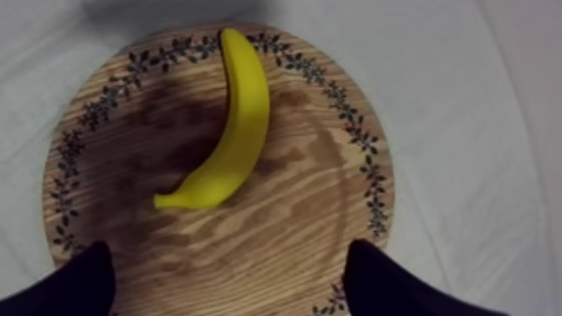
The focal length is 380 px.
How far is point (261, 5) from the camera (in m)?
0.303
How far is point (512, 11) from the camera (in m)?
0.357
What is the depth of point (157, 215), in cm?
30.3
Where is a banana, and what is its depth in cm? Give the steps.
Pixel: (214, 181)
Edges: (193, 208), (256, 54)
Span in the image = √((256 - 193)² + (208 - 54)²) = 166 px
Real span ≈ 12.4 cm
Distance from the camera = focal length × real span / span in the image = 380 × 12.4 / 166 = 28.4 cm
